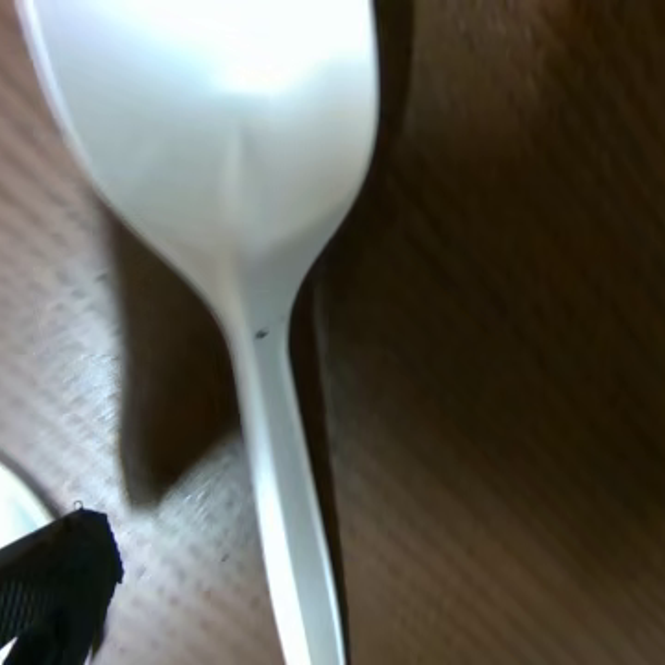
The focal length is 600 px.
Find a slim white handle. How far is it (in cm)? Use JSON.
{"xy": [300, 573], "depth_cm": 11.0}
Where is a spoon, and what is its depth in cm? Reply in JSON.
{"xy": [213, 93], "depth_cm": 7.4}
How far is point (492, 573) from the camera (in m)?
0.11
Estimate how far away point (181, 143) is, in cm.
7.7
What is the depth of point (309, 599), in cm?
11.2
